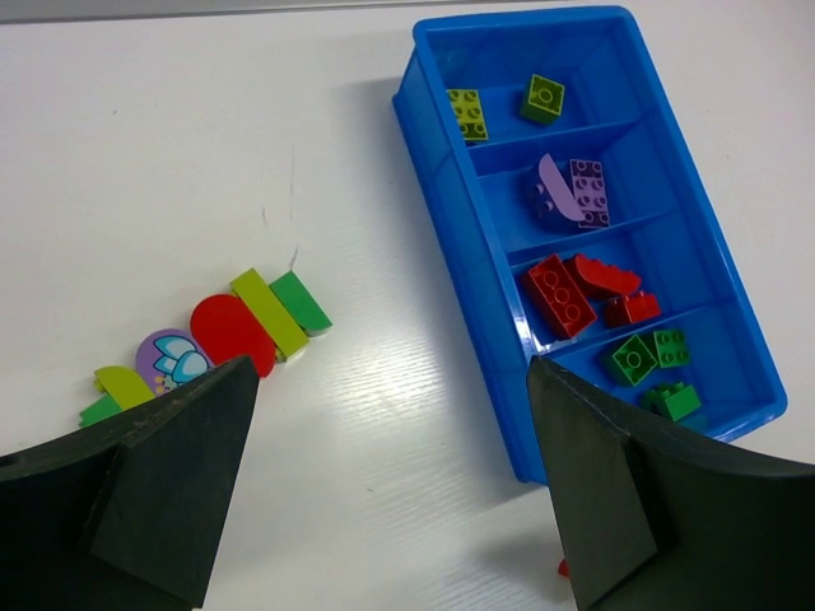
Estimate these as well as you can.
Query: From the camera's own point of view, is the purple brick at (587, 172) toward its left or right?
A: right
B: left
Result: A
Query: Sorting detections by x descending, would the purple printed tile at (171, 359) come after or before an object sitting exactly at the image centre?
A: after
B: before
Result: A
Query: Which is nearer the right edge of the frame, the purple brick at (587, 172) or the purple printed tile at (171, 359)?
A: the purple printed tile
B: the purple brick
Result: B
